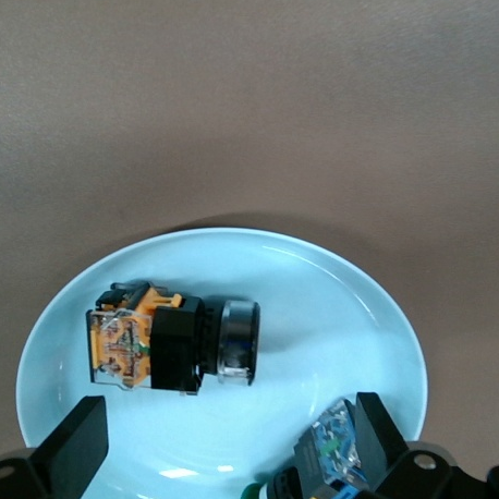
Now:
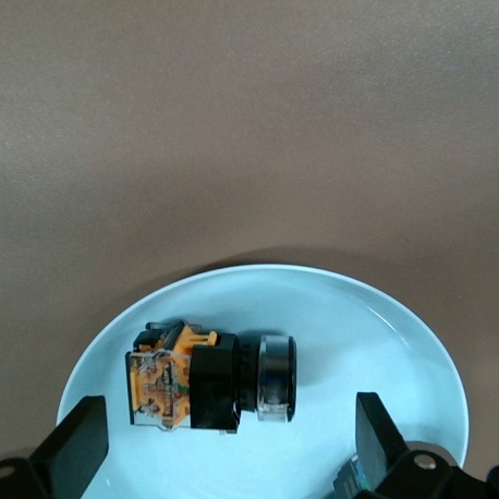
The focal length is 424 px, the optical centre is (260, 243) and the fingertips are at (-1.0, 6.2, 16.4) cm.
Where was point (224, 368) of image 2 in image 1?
[186, 330]
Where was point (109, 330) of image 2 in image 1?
[71, 288]
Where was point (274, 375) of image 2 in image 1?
[235, 339]
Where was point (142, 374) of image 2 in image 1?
[103, 332]
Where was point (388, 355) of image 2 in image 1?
[354, 328]
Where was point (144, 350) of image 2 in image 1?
[106, 309]
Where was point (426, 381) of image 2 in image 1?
[389, 355]
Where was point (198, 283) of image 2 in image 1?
[166, 244]
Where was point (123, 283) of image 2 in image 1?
[89, 242]
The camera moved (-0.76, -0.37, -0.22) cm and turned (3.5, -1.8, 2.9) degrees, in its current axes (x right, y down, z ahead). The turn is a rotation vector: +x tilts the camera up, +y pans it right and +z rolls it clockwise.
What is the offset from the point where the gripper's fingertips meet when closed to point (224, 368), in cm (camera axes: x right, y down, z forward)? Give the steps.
Same point in image 1: (186, 330)
Lens distortion: small
Corrected for the turn = (186, 330) rotated by (-3.5, 1.8, -2.9) degrees = (204, 360)
Disparity in x = 204 − 224 = -20 px
Pixels from centre = 204 − 260 = -56 px
Depth = (focal length × move right − pixels from centre × move ahead) / disparity = (424 × (-0.76) − (-56) × (-0.22)) / (-20) = (-322.24 − 12.32) / (-20) = -334.56 / (-20) = 16.7 cm
Right of the camera = (x − centre x) × depth / focal length = (224 − 260) × 16.7 / 424 = -1.4 cm
Down from the camera = (y − centre y) × depth / focal length = (368 − 243) × 16.7 / 424 = 4.9 cm
From the fingertips = (right, down, depth) − fingertips = (-1.4, 4.9, 16.7) − (-1.0, 6.2, 16.4) = (-0.4, -1.3, 0.3) cm
Is that point where the fingertips would close? maybe
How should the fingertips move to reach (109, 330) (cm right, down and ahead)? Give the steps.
Same point in image 1: (71, 288)
Lens distortion: small
Corrected for the turn = (71, 288) rotated by (-3.5, 1.8, -2.9) degrees = (88, 323)
Disparity in x = 88 − 109 = -21 px
Pixels from centre = 88 − 260 = -172 px
Depth = (focal length × move right − pixels from centre × move ahead) / disparity = (424 × (-0.76) − (-172) × (-0.22)) / (-21) = (-322.24 − 37.84) / (-21) = -360.08 / (-21) = 17.1 cm
Right of the camera = (x − centre x) × depth / focal length = (109 − 260) × 17.1 / 424 = -6.1 cm
Down from the camera = (y − centre y) × depth / focal length = (330 − 243) × 17.1 / 424 = 3.5 cm
From the fingertips = (right, down, depth) − fingertips = (-6.1, 3.5, 17.1) − (-1.0, 6.2, 16.4) = (-5.1, -2.7, 0.7) cm
Is that point where the fingertips would close? no
